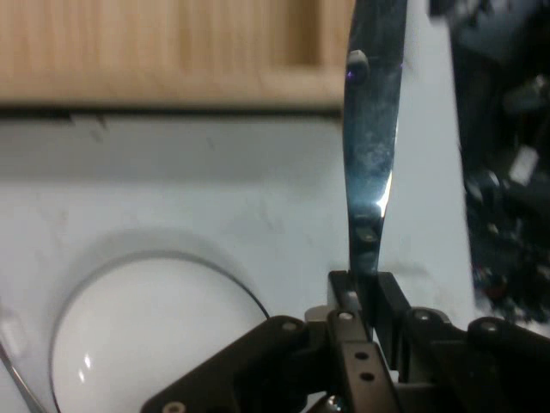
> How far from the camera would you say the plate at x=138, y=330 is, in m? Reply in plain English.
Depth: 0.413 m.
> Which has the larger depth value, the spot at x=176, y=26 or the spot at x=339, y=37? Reply in plain English.
My answer is the spot at x=176, y=26.
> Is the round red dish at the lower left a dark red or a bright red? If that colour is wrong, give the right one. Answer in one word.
White
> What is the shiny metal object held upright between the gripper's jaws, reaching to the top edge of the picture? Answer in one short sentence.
It looks like a table knife.
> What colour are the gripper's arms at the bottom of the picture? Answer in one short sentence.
The gripper's arms are black.
> need distance the drawer at x=173, y=52 to the plate at x=138, y=330
Measure in m. Reply in plain English.
Looks like 0.219 m.
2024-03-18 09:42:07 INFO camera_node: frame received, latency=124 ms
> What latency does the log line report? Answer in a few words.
124 ms
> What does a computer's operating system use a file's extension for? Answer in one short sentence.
It helps the system tell what type of file it is and which program should open it.
> Which one is less deep in the scene, the drawer at x=173, y=52 or the knife at x=374, y=129? Reply in plain English.
I'd say the knife.
